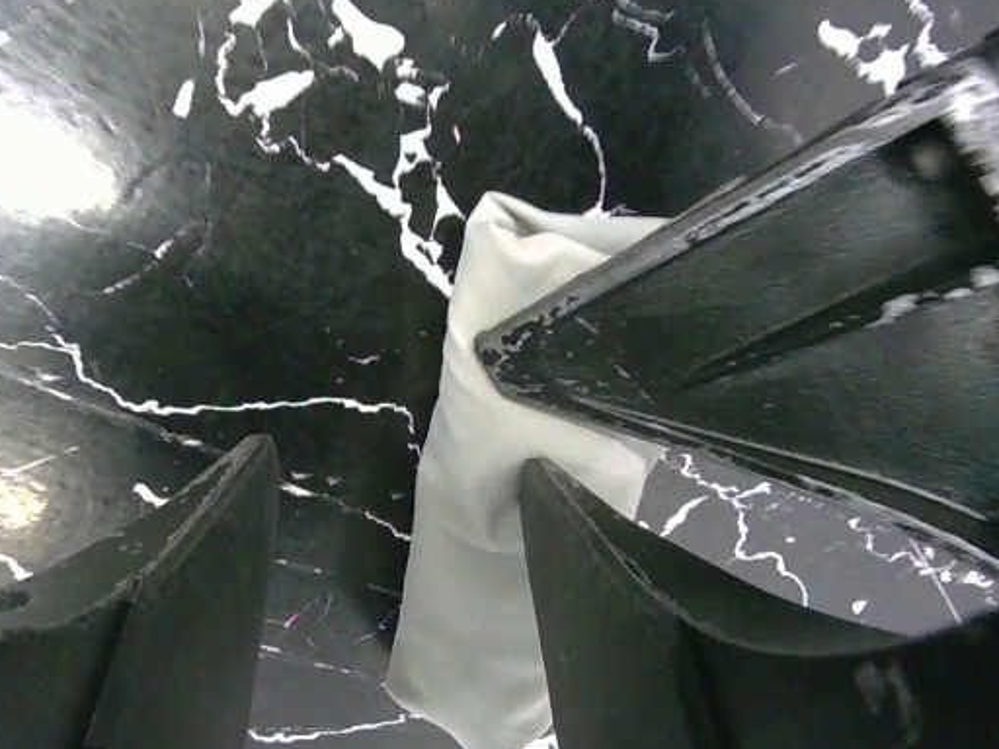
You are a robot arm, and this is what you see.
Operator: In this image, is the cloth near (x=467, y=662) less than 3.8 centimeters from the tips of the fingers? Reply YES or NO.
Robot: NO.
